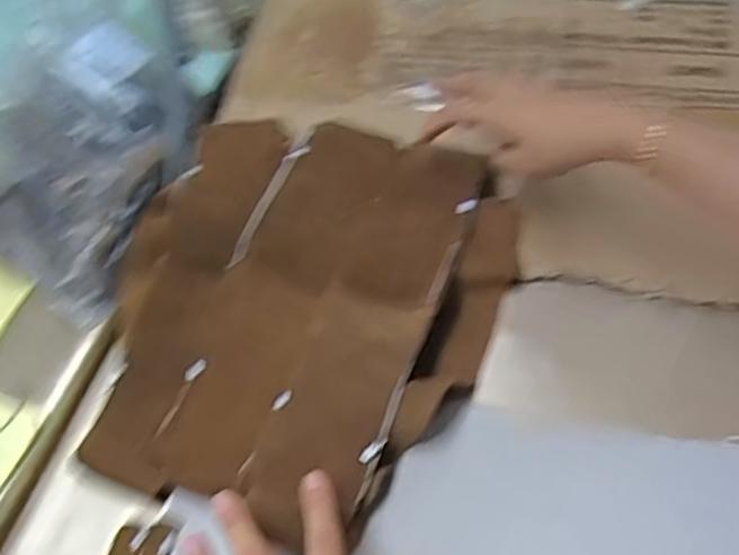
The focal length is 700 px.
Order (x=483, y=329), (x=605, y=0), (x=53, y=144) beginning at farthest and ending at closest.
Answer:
1. (x=605, y=0)
2. (x=53, y=144)
3. (x=483, y=329)

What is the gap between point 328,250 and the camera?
0.54 metres

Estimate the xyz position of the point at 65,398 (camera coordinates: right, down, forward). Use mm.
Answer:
(-224, 89, 511)

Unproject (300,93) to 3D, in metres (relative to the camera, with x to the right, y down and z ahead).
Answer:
(-0.067, -0.177, 0.675)

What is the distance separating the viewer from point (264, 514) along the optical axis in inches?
16.94

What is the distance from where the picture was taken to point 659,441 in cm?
45.9

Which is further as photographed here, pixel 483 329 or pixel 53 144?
pixel 53 144

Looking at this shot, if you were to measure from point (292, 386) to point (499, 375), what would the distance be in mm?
146

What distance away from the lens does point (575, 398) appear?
481mm

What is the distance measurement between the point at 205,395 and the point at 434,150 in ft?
0.89

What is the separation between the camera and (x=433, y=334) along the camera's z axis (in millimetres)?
494

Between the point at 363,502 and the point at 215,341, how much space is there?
6.35 inches

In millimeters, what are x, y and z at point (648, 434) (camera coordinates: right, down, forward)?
(186, 105, 463)

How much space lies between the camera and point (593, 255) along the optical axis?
0.55 meters

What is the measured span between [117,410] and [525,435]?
28.7cm

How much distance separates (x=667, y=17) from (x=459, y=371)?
16.00 inches

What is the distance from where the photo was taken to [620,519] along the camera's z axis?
0.44 metres

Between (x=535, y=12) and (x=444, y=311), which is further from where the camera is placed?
(x=535, y=12)

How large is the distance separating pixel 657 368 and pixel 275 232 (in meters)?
0.30

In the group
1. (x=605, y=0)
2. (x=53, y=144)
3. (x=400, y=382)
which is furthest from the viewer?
(x=605, y=0)

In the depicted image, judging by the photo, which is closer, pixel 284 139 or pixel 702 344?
pixel 702 344

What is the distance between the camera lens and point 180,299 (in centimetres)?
52.9

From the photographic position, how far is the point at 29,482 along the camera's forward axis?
1.584ft
